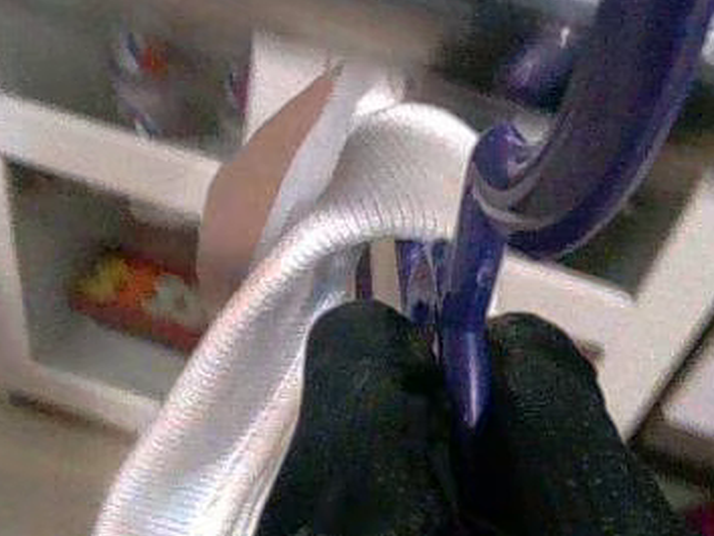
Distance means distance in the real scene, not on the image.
Q1. How far is pixel (23,146) located from pixel (484,363)?
A1. They're about 72.8 cm apart.

Q2. Where along the depth axis is pixel (484,363), counting from the camera?
A2. Around 7.7 cm.

Q3. i need the depth for pixel (21,83)
A3. Roughly 71.0 cm from the viewpoint.

Q4. Compare pixel (344,213) with pixel (488,439): which one is closer to the camera?
A4. It's pixel (488,439).

Q5. How far are pixel (363,391) and pixel (59,239) from each other?
A5. Looks like 91.5 cm.

Q6. Which is closer to where the photo was taken from, pixel (363,391) or pixel (59,239)?
A6. Pixel (363,391), it seems.

